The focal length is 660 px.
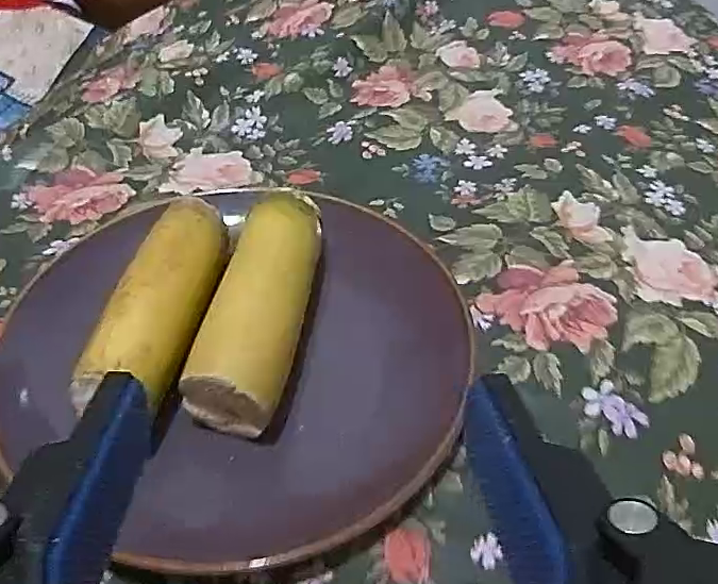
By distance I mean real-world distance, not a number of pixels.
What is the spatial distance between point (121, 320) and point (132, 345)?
0.012 meters

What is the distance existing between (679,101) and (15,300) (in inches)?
16.96

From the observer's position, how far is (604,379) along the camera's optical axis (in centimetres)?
24.9

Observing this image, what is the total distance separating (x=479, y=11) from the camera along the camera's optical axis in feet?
1.607

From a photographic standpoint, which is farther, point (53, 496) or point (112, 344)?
point (112, 344)

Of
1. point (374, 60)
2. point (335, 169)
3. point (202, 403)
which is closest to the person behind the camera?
point (202, 403)

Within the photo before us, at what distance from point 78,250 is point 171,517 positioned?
0.467ft

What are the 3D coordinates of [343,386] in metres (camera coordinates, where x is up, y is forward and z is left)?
(-0.036, 0.249, 0.006)

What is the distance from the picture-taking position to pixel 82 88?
51.6 centimetres

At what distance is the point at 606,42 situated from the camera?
0.464m

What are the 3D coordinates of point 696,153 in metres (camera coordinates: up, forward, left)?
(0.082, 0.374, -0.216)

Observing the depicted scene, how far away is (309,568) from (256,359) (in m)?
0.074

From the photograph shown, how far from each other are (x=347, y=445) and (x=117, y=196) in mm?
208

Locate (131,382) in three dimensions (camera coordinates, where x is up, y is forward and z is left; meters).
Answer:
(-0.016, 0.110, 0.039)

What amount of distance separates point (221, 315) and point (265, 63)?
0.877 ft

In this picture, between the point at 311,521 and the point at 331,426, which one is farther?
the point at 331,426

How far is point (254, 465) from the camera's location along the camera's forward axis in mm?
226

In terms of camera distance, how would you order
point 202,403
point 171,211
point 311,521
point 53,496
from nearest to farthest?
point 53,496 → point 311,521 → point 202,403 → point 171,211

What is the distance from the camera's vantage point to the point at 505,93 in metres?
0.423

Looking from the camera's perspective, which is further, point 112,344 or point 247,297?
point 247,297

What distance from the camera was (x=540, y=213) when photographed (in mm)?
324

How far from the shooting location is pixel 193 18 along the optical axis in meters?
0.583

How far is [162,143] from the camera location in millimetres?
393
